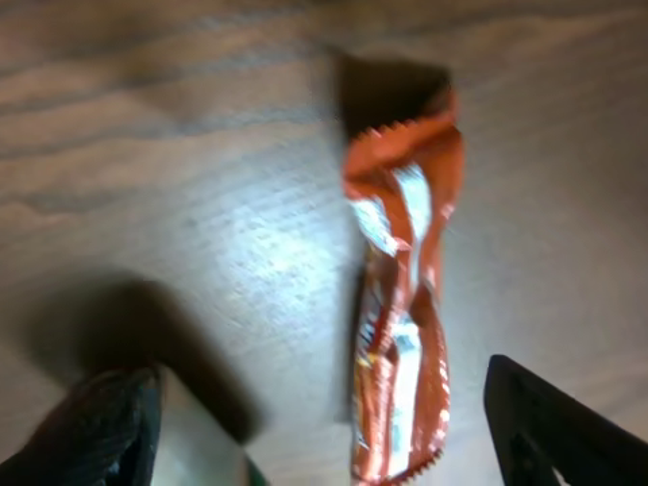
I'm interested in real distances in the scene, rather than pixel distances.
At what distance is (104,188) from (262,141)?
2.22 inches

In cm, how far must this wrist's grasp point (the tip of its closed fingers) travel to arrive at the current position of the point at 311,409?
12.3

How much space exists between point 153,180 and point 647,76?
6.71 inches

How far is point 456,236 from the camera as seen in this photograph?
0.172 m

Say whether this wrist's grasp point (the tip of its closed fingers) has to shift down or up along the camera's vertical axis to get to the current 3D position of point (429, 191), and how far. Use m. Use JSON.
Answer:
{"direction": "up", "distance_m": 0.050}

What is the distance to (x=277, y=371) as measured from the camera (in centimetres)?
19.5

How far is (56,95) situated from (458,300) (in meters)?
0.165

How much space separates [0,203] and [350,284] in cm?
12.8

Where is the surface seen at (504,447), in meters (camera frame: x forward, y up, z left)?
(0.088, -0.041, -0.036)

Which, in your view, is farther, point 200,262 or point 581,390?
point 581,390

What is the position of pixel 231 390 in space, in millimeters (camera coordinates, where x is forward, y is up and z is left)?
(198, -67, 42)

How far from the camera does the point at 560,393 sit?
0.075m

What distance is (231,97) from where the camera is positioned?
137 mm

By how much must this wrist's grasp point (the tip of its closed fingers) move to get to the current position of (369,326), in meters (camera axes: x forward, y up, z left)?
(0.066, 0.004, -0.019)

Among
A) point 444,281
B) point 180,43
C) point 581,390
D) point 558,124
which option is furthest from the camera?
point 581,390

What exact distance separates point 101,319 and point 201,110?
95mm

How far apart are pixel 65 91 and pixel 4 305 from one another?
3.53 inches

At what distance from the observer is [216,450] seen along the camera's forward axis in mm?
171

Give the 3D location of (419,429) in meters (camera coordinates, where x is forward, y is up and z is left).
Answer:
(0.183, -0.078, -0.039)

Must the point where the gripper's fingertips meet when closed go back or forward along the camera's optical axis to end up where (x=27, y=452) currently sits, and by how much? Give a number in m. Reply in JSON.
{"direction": "back", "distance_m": 0.034}

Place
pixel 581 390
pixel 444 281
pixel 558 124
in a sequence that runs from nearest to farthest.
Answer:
pixel 558 124
pixel 444 281
pixel 581 390

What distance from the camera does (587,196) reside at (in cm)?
16.9

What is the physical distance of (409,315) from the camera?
0.155 m

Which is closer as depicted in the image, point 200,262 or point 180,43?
point 180,43

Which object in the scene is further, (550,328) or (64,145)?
(550,328)

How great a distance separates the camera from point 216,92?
0.444 ft

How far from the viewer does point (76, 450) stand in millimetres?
63
